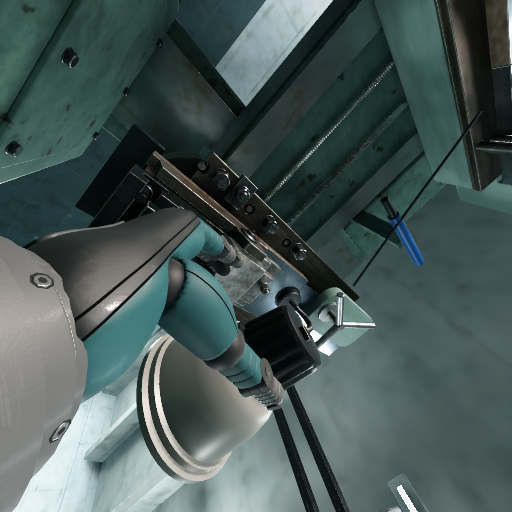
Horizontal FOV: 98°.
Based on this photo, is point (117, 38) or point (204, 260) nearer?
point (204, 260)

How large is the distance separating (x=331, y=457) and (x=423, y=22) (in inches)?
98.02

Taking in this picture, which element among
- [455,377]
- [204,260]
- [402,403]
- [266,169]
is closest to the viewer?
[204,260]

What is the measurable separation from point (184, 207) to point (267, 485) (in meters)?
2.651

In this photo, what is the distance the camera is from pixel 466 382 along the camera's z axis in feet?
4.854

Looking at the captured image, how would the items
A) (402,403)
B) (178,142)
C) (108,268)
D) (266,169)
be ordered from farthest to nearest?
(402,403), (178,142), (266,169), (108,268)

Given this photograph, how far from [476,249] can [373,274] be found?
0.801 metres

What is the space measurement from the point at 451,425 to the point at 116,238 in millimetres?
2174

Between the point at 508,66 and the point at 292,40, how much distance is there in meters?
3.163

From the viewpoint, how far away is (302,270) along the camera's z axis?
2.439ft

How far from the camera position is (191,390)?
7.73 inches

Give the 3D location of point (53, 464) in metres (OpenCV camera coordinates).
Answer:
(-3.189, 3.284, 3.503)

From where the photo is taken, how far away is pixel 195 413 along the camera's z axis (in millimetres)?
191

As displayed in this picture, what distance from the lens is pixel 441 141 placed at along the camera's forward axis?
769mm

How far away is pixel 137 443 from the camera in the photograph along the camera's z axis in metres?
3.521

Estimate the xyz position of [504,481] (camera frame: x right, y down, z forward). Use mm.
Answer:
(1341, 1217, 1200)

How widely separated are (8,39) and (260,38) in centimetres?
342.9

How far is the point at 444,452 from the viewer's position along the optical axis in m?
1.390

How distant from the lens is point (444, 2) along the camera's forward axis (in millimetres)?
481

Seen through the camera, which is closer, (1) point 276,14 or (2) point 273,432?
(2) point 273,432

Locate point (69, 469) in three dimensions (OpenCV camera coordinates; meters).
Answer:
(-3.006, 3.441, 3.585)

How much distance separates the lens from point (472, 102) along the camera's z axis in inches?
24.23

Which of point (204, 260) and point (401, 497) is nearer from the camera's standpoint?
point (204, 260)
